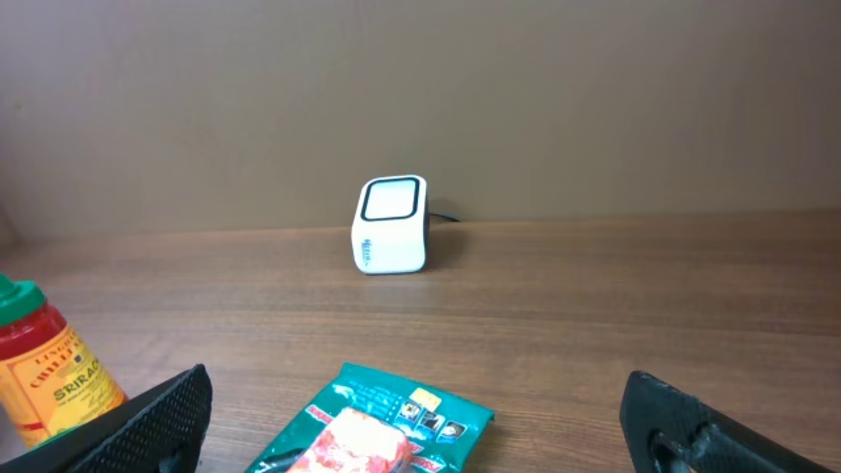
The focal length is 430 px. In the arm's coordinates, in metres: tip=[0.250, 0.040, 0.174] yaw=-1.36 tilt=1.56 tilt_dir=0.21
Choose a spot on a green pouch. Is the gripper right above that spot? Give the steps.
Green pouch: at (442, 422)
Going straight down, the gripper lands: below the image
Gap right in the image ≈ -0.005 m
Gap up in the image ≈ 0.139 m
Image right, in the arm's axes = (cos(yaw), sin(yaw)) = (cos(-1.36), sin(-1.36)) = (0.209, -0.978)
Image up, in the arm's axes = (-sin(yaw), cos(yaw)) = (0.978, 0.209)
Move = gap right × image right + gap up × image up = -0.005 × (0.209, -0.978) + 0.139 × (0.978, 0.209) = (0.135, 0.034) m
Goal = tip + move = (0.250, 0.040) + (0.135, 0.034) = (0.385, 0.074) m
Distance to move = √(0.135² + 0.034²) = 0.139 m
Lined up (within 0.02 m)? 0.139 ≥ 0.02, so no
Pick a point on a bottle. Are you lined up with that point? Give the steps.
Bottle: at (59, 392)
Going straight down, the gripper lands: below the image
Gap right in the image ≈ -0.244 m
Gap up in the image ≈ 0.130 m
Image right, in the arm's axes = (cos(yaw), sin(yaw)) = (cos(-1.36), sin(-1.36)) = (0.209, -0.978)
Image up, in the arm's axes = (-sin(yaw), cos(yaw)) = (0.978, 0.209)
Move = gap right × image right + gap up × image up = -0.244 × (0.209, -0.978) + 0.130 × (0.978, 0.209) = (0.076, 0.266) m
Goal = tip + move = (0.250, 0.040) + (0.076, 0.266) = (0.326, 0.306) m
Distance to move = √(0.076² + 0.266²) = 0.277 m
Lined up (within 0.02 m)? 0.277 ≥ 0.02, so no
